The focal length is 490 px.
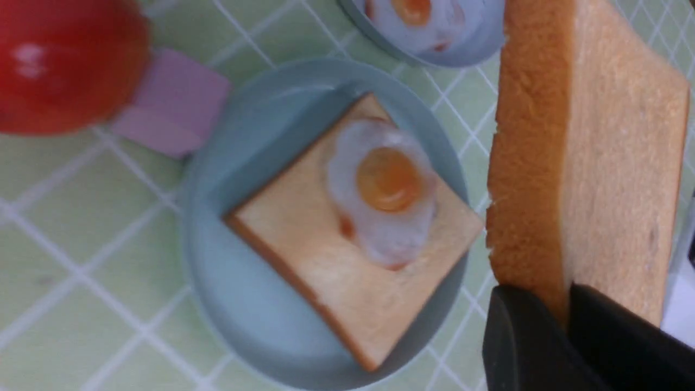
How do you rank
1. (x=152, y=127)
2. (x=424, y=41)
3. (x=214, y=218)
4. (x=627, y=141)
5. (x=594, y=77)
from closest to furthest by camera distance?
(x=594, y=77)
(x=627, y=141)
(x=152, y=127)
(x=214, y=218)
(x=424, y=41)

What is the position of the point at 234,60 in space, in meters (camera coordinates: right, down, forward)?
(-0.066, -0.080, 0.279)

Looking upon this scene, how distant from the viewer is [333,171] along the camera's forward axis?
0.268 m

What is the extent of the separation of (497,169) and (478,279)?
0.849 ft

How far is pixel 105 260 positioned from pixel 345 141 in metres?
0.134

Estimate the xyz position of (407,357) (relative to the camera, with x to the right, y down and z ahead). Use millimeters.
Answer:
(32, 89, 280)

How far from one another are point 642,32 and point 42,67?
59.5 cm

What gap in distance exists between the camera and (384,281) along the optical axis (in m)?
0.269

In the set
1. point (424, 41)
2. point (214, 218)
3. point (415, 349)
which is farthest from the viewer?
point (424, 41)

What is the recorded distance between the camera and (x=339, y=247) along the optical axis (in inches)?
10.26

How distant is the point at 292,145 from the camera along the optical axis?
283 mm

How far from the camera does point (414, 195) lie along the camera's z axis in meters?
0.282

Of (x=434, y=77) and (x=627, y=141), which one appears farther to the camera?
(x=434, y=77)

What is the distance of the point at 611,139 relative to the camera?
5.20 inches

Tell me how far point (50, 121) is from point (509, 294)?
0.565 feet

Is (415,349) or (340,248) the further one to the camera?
(415,349)

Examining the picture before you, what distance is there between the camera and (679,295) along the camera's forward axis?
49.9cm

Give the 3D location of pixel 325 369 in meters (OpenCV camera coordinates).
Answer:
(-0.014, 0.090, 0.264)

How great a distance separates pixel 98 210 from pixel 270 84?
108 millimetres

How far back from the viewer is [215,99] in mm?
229

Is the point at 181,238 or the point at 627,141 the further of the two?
the point at 181,238

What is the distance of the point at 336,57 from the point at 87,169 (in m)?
0.165

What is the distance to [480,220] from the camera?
1.025 ft
